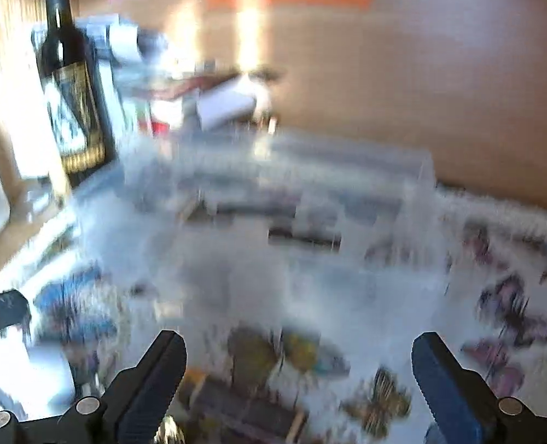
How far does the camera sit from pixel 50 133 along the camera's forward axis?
0.32 metres

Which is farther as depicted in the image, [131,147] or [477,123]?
[131,147]

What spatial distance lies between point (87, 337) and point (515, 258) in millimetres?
373

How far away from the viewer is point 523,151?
32.7 cm

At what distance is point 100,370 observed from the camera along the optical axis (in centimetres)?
18.7

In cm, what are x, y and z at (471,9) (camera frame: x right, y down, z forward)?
(20.9, -24.1, 26.9)

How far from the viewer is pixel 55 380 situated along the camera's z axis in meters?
0.15

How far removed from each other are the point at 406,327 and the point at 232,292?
0.13 metres

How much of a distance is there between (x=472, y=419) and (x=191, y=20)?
490 millimetres

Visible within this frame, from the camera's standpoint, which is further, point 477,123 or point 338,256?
point 477,123

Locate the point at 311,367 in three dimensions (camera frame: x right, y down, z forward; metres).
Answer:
(0.022, 0.087, 0.190)

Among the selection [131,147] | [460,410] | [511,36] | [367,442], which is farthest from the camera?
[131,147]

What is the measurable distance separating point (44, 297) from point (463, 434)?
30.0 centimetres

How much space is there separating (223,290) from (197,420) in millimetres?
101

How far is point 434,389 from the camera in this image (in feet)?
0.27

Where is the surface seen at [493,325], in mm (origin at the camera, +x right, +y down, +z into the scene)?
(163, 74, 204)

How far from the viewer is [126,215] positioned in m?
0.33

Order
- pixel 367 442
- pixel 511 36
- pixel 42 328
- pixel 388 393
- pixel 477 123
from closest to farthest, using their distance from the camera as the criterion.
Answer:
1. pixel 367 442
2. pixel 388 393
3. pixel 42 328
4. pixel 511 36
5. pixel 477 123

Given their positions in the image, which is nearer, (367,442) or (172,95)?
(367,442)

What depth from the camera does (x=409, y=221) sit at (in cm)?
31.1

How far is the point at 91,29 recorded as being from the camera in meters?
0.30

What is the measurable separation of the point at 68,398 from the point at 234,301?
5.31 inches

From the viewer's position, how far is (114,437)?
0.06m
